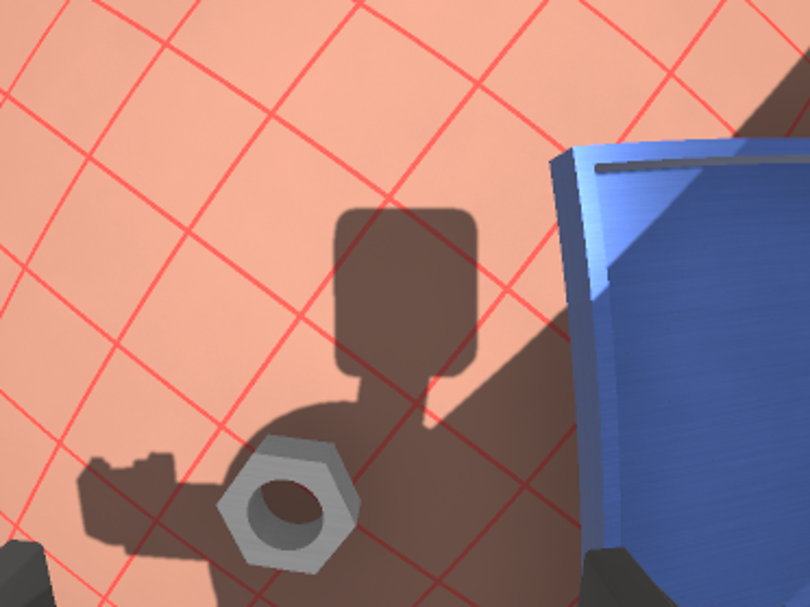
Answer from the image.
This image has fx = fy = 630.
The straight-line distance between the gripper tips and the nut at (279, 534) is 10 cm.
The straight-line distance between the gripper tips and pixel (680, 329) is 15 cm.
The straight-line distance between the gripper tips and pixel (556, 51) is 17 cm.
